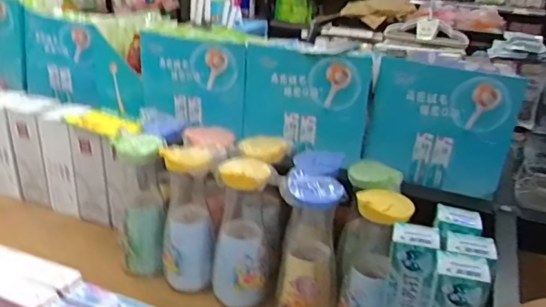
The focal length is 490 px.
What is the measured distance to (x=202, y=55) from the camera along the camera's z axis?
87.3 centimetres

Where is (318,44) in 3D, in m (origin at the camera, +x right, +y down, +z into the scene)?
(0.078, -0.187, 0.841)

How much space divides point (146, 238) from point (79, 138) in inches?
9.87

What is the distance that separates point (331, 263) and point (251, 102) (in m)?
0.336

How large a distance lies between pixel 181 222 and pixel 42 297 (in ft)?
0.727

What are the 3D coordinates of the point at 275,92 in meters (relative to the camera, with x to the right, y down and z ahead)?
(0.004, -0.108, 0.870)

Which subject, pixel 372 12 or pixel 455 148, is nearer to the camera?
pixel 455 148

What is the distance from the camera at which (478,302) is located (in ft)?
1.666

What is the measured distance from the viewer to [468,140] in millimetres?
771

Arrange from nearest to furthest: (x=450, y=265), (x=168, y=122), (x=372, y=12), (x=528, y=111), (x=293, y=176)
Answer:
(x=450, y=265) → (x=293, y=176) → (x=168, y=122) → (x=528, y=111) → (x=372, y=12)

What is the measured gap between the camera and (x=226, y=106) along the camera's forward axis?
0.918m

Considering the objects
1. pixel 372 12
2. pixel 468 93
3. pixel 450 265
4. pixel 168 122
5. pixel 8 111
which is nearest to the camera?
pixel 450 265

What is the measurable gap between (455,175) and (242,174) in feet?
1.202

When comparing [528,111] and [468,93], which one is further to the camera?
[528,111]

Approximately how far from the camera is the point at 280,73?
2.787 ft

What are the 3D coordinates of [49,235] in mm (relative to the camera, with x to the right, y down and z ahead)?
(-451, 166, 992)

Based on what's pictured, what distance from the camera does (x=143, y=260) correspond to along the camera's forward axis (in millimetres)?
821

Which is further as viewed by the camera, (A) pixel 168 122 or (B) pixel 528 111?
(B) pixel 528 111

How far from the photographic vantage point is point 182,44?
883mm

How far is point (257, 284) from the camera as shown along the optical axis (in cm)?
74.2

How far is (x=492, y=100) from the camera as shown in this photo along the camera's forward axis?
2.471 feet

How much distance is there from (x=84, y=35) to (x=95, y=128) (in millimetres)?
243

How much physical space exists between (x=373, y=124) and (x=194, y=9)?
2116 mm
